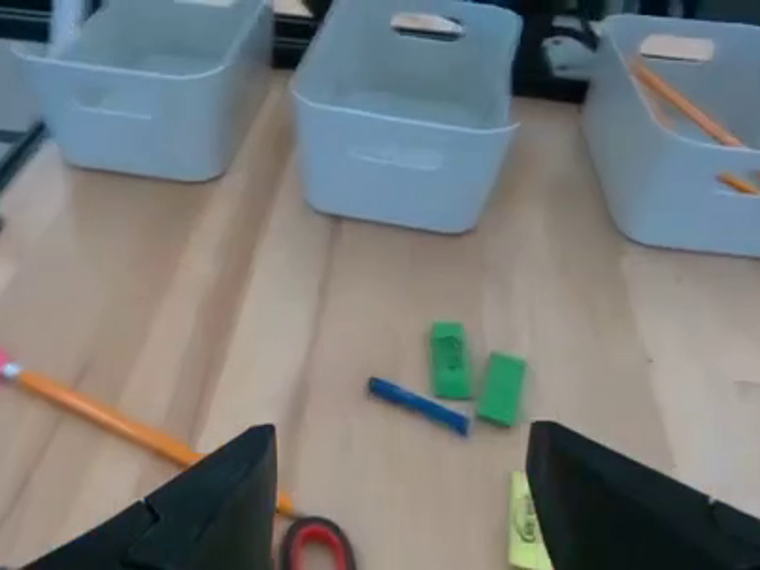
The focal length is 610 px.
(1) Swiping the pencil at pixel (85, 408) toward the gripper: right or left, from the camera's view?
Solution: right
(2) If a box is put right beside the pencil at pixel (85, 408) on its left-hand side in the picture, is it horizontally closer to the blue pen at pixel (419, 404) than the pencil at pixel (85, 408) is?
Solution: no
